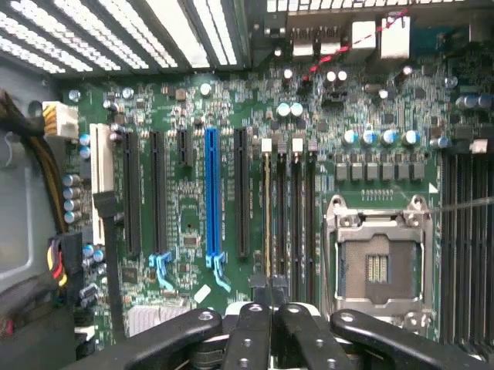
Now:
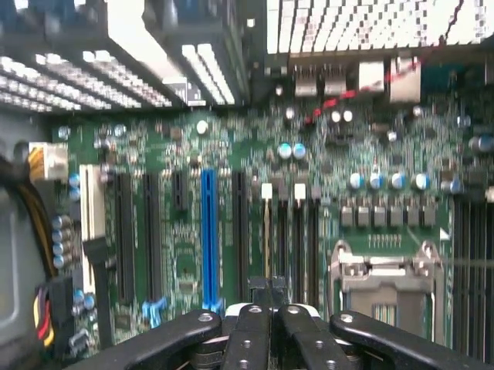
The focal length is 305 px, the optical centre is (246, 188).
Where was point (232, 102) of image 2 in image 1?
[235, 62]
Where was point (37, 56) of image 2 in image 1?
[56, 0]
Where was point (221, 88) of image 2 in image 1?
[225, 47]
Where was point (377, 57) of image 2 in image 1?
[369, 17]
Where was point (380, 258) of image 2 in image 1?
[373, 210]
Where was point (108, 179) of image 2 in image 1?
[117, 137]
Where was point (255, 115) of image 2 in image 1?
[256, 77]
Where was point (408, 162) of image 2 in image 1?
[399, 120]
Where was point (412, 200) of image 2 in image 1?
[403, 155]
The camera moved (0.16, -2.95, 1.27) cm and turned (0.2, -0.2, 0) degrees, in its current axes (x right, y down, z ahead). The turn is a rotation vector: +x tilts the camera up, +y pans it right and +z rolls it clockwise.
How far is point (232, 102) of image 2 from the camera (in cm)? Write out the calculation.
Same point in image 1: (235, 62)
Lens distortion: small
Without the rotation = (235, 62) rotated by (-0.2, 0.2, 0) degrees = (236, 63)
Disparity in y = 63 - 102 = -39 px
Pixels from centre = 63 - 188 = -125 px
Depth = (focal length * move down - pixels from centre * move ahead) / disparity = (305 * (-2.95) - (-125) * 1.27) / (-39) = (-899.75 - (-158.75)) / (-39) = -741 / (-39) = 19.0 cm
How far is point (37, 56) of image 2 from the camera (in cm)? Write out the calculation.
Same point in image 1: (56, 0)
Lens distortion: small
Without the rotation = (56, 0) rotated by (-0.2, 0.2, 0) degrees = (58, 2)
Disparity in y = 2 - 56 = -54 px
Pixels from centre = 2 - 188 = -186 px
Depth = (focal length * move down - pixels from centre * move ahead) / disparity = (305 * (-2.95) - (-186) * 1.27) / (-54) = (-899.75 - (-236.22)) / (-54) = -663.53 / (-54) = 12.3 cm
